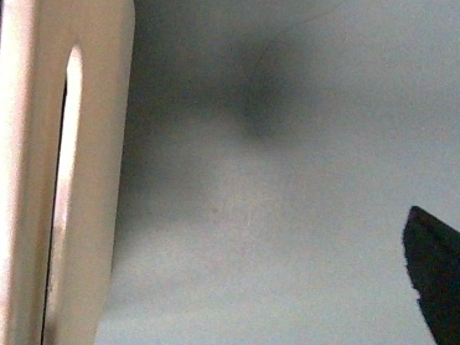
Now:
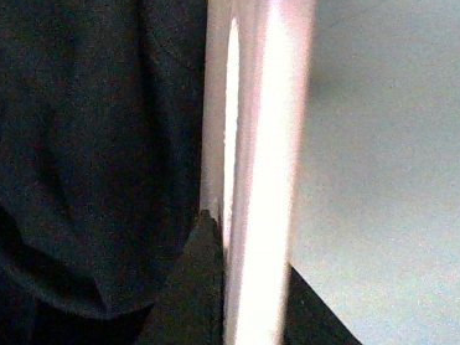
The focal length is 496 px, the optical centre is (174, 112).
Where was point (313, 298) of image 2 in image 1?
on the gripper
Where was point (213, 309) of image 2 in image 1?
on the gripper
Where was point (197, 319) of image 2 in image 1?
on the gripper
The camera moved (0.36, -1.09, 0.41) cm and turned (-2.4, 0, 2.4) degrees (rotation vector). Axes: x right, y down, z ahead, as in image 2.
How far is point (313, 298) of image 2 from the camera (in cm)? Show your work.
In image 1: it moves with the camera, so can't triangulate
Depth ≈ 7.4 cm
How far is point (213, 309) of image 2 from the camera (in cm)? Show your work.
In image 1: it moves with the camera, so can't triangulate
Depth ≈ 7.2 cm
